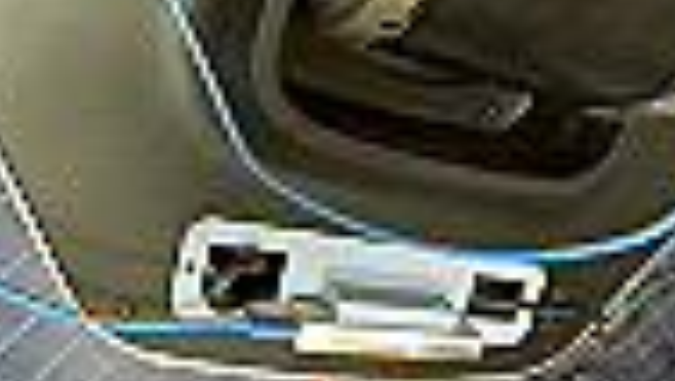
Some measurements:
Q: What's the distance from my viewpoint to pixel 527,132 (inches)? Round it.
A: 15 inches
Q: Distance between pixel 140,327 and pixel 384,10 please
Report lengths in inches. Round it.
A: 7 inches
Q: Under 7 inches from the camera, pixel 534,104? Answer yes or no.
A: no
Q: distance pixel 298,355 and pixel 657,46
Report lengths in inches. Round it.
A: 9 inches
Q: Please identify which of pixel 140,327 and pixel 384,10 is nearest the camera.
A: pixel 384,10
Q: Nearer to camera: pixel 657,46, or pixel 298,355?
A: pixel 657,46
